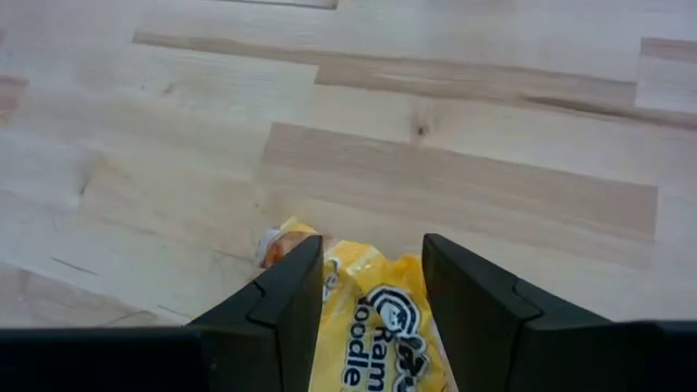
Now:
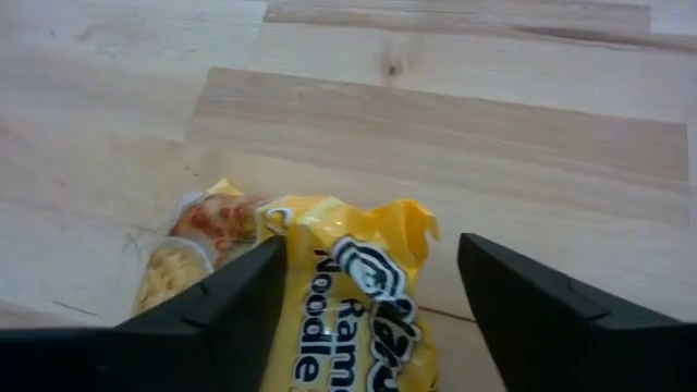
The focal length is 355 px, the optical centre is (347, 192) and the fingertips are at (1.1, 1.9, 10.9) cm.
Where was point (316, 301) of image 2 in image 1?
[358, 326]
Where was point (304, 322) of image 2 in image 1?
[349, 342]
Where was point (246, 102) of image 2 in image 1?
[302, 154]
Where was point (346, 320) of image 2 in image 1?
[379, 343]
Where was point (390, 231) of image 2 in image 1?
[413, 279]
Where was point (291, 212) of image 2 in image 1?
[340, 263]
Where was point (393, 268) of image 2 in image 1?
[412, 308]
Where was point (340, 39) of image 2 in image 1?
[377, 102]
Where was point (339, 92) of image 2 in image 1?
[377, 148]
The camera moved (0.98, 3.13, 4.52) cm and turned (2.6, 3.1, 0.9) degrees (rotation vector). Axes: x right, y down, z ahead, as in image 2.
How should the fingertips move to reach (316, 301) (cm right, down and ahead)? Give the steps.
Same point in image 1: (358, 326)
Lens distortion: small
With the camera's turn undone = (358, 326) rotated by (-2.6, -3.1, -0.9) degrees = (341, 345)
Shift in y = 345 - 301 = 44 px
Pixels from centre = 345 - 192 = 153 px
Depth = (focal length * move down - pixels from centre * move ahead) / shift = (355 * 3.13 - 153 * 4.52) / 44 = (1111.15 - 691.56) / 44 = 419.59 / 44 = 9.5 cm
Right of the camera = (x - centre x) * depth / focal length = (316 - 347) * 9.5 / 355 = -0.8 cm
Down from the camera = (y - centre y) * depth / focal length = (301 - 192) * 9.5 / 355 = 2.9 cm
Offset = (right, down, depth) - fingertips = (-0.8, 2.9, 9.5) - (1.1, 1.9, 10.9) = (-1.9, 1.0, -1.4) cm
Is that point where the fingertips would close? yes
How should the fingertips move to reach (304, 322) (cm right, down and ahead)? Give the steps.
Same point in image 1: (349, 342)
Lens distortion: small
With the camera's turn undone = (349, 342) rotated by (-2.6, -3.1, -0.9) degrees = (332, 362)
Shift in y = 362 - 322 = 40 px
Pixels from centre = 362 - 192 = 170 px
Depth = (focal length * move down - pixels from centre * move ahead) / shift = (355 * 3.13 - 170 * 4.52) / 40 = (1111.15 - 768.4) / 40 = 342.75 / 40 = 8.6 cm
Right of the camera = (x - centre x) * depth / focal length = (304 - 347) * 8.6 / 355 = -1.0 cm
Down from the camera = (y - centre y) * depth / focal length = (322 - 192) * 8.6 / 355 = 3.1 cm
Offset = (right, down, depth) - fingertips = (-1.0, 3.1, 8.6) - (1.1, 1.9, 10.9) = (-2.1, 1.2, -2.3) cm
Is that point where the fingertips would close? maybe
